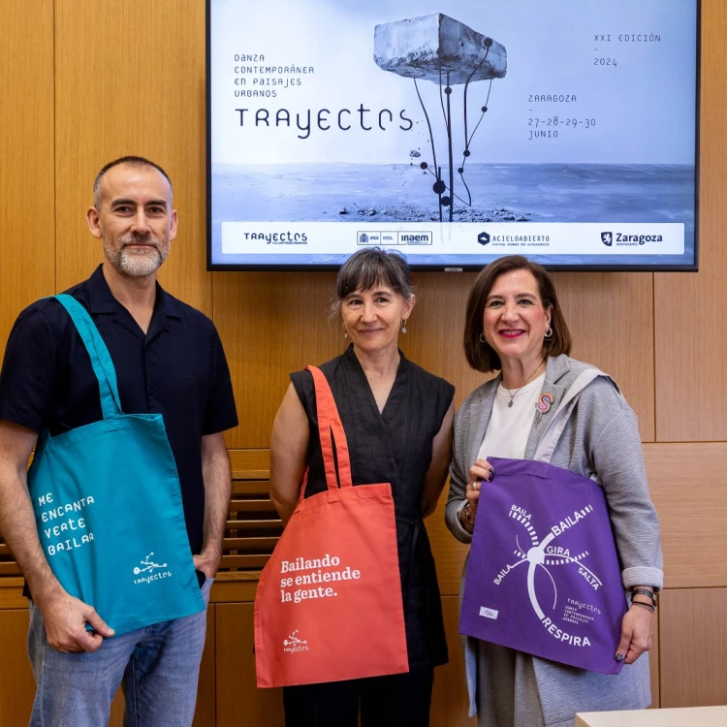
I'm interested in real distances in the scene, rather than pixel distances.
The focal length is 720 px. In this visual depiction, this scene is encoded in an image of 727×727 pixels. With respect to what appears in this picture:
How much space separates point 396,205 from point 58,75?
1219 millimetres

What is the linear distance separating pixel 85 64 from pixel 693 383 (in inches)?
94.5

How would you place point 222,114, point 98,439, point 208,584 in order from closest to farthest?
point 98,439 → point 208,584 → point 222,114

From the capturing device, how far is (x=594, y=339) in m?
2.61

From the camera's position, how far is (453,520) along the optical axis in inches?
71.6

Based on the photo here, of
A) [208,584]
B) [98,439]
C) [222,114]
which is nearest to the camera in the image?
[98,439]

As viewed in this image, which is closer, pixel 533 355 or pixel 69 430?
pixel 69 430

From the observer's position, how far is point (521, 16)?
2.38 meters

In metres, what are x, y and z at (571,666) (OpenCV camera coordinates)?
(0.45, 0.65, 1.56)

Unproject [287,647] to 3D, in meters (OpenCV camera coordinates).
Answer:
(-0.18, 0.67, 1.71)

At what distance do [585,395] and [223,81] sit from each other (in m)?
1.53

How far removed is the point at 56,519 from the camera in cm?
147

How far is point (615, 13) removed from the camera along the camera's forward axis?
2391 mm

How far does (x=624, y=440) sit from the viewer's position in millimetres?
1594

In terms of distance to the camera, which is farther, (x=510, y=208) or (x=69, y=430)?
(x=510, y=208)

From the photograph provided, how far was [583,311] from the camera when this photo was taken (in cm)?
261

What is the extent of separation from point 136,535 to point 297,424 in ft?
1.66

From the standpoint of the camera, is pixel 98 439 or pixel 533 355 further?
pixel 533 355

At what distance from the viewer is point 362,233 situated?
2.37 meters

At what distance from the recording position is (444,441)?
1.94 meters

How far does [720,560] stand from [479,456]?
138cm

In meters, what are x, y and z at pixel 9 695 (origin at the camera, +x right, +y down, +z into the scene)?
(-1.17, 1.10, 2.39)

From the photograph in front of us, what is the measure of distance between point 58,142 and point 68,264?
406 millimetres
